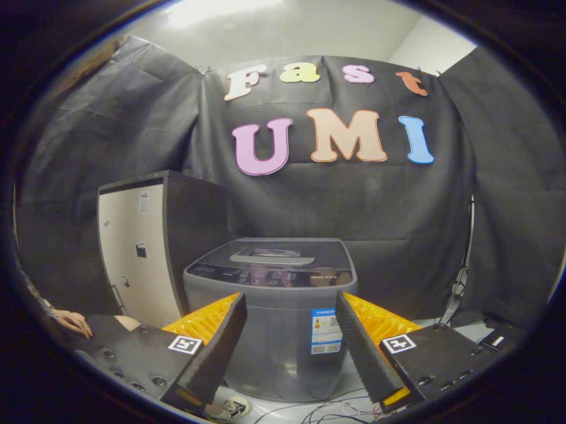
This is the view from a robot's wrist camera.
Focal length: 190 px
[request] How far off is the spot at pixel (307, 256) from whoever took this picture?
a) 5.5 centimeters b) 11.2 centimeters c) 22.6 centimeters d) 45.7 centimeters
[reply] d) 45.7 centimeters
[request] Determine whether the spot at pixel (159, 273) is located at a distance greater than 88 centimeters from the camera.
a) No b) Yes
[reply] a) No
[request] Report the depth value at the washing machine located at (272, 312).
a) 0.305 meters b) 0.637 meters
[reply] a) 0.305 meters
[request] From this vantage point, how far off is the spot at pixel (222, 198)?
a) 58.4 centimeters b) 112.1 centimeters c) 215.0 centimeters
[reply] a) 58.4 centimeters
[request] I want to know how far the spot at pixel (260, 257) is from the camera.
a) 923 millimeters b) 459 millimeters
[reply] b) 459 millimeters
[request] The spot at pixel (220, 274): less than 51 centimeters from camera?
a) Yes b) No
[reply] a) Yes
